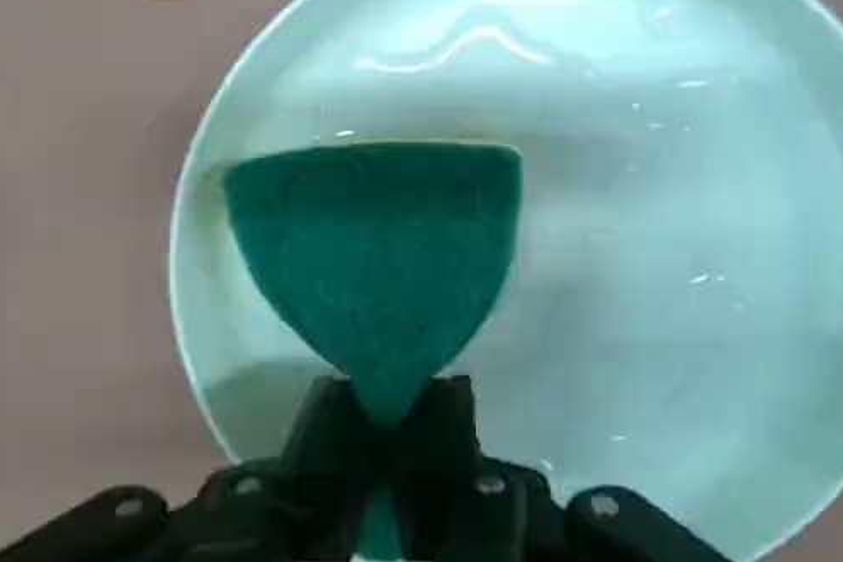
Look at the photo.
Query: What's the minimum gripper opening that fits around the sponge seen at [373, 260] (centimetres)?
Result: 5.0 centimetres wide.
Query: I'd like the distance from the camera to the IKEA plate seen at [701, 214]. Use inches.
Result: About 6.6 inches.
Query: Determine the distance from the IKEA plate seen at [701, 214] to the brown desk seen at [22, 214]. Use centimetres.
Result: I get 18.6 centimetres.
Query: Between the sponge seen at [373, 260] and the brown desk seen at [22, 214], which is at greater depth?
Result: My answer is the brown desk.
